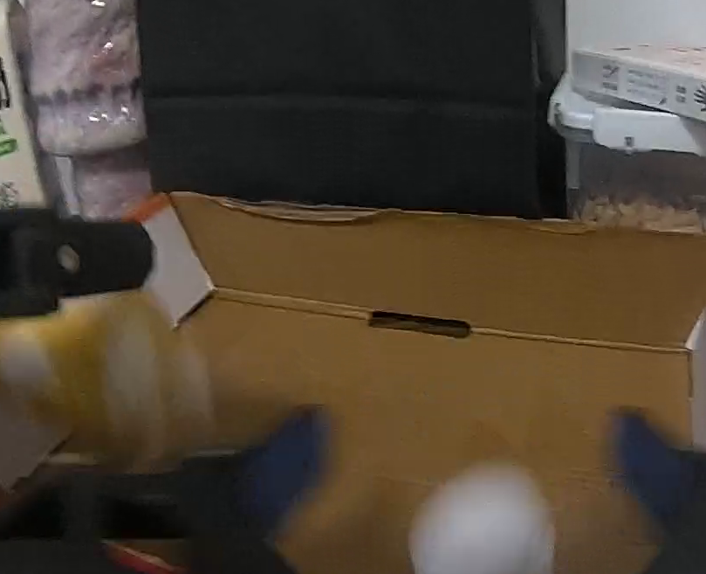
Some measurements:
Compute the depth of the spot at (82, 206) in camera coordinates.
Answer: approximately 471 mm
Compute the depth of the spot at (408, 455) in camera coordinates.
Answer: approximately 279 mm
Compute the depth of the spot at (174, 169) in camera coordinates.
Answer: approximately 408 mm
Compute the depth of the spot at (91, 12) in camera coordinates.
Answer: approximately 378 mm
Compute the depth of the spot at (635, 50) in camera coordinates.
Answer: approximately 305 mm
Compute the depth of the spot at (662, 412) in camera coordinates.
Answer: approximately 272 mm
